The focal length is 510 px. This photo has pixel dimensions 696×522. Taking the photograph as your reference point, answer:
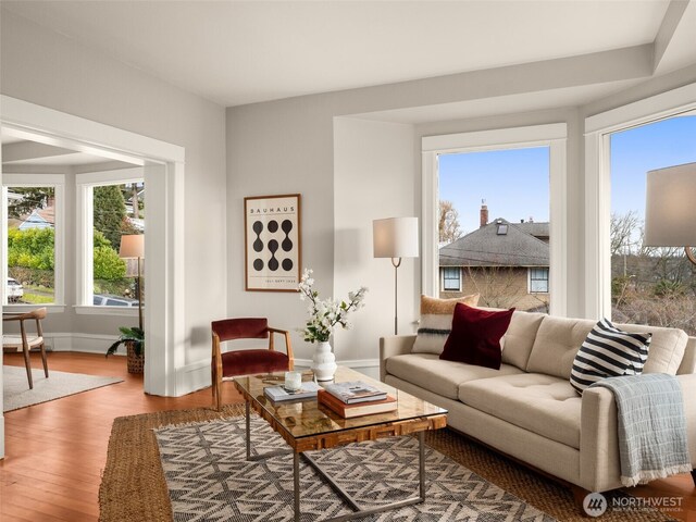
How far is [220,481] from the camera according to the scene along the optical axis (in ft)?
9.06

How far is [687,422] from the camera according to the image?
254 centimetres

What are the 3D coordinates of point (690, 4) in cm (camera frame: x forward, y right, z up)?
(274, 185, 138)

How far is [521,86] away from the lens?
412cm

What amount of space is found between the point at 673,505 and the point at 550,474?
0.58m

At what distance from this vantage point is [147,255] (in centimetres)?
465

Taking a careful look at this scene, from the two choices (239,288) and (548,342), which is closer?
(548,342)

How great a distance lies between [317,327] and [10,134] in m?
2.45

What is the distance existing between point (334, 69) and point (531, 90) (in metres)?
1.61

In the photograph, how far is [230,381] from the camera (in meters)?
5.20

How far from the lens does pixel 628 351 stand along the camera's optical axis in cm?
265

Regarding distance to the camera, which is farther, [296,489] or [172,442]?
[172,442]

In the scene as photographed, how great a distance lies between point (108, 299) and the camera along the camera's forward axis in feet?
22.7

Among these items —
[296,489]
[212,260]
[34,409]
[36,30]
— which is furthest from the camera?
[212,260]

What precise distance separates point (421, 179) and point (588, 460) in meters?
3.22

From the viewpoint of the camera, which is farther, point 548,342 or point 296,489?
point 548,342

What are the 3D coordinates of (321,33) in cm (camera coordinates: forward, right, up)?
(356, -19, 160)

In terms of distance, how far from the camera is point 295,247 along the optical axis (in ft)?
16.2

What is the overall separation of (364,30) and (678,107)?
90.8 inches

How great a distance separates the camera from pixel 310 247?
489cm

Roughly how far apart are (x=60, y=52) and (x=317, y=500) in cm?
336

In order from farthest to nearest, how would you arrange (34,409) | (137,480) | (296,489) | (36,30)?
1. (34,409)
2. (36,30)
3. (137,480)
4. (296,489)

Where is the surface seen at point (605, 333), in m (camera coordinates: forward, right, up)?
(2.85, 1.44, -0.41)
